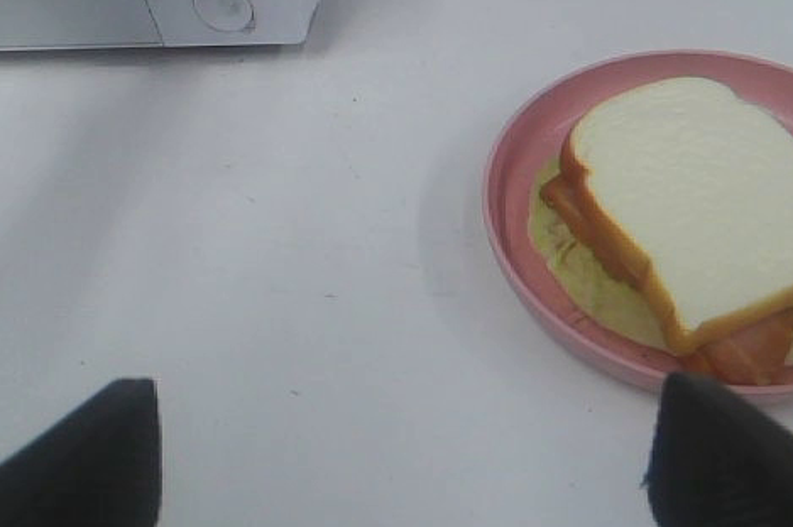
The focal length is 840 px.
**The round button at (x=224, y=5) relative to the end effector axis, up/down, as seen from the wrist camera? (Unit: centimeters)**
up by 1 cm

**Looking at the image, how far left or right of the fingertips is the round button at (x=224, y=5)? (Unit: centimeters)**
left by 10 cm

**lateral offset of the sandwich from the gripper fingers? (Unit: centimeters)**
right by 13 cm

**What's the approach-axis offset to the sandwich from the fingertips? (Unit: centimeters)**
24 cm

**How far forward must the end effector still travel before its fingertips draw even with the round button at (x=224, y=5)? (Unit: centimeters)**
42 cm

